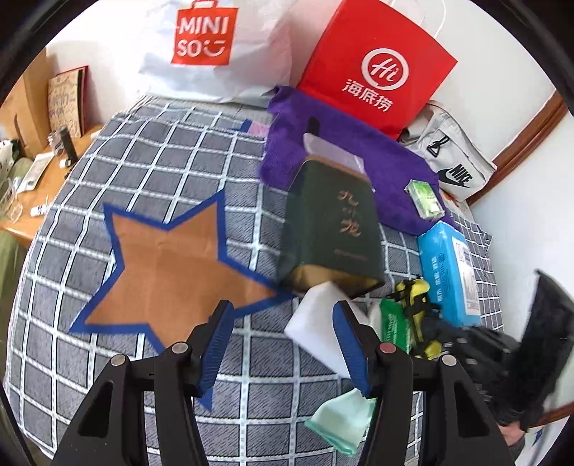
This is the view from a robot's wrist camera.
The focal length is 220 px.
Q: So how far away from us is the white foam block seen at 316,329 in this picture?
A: I'd say 0.153 m.
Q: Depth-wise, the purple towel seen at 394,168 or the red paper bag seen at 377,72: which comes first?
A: Looks like the red paper bag.
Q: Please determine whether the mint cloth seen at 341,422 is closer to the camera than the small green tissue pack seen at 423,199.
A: yes
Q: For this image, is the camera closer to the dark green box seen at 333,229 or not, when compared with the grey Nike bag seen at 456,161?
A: yes
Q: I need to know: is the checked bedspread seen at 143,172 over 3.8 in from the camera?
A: yes
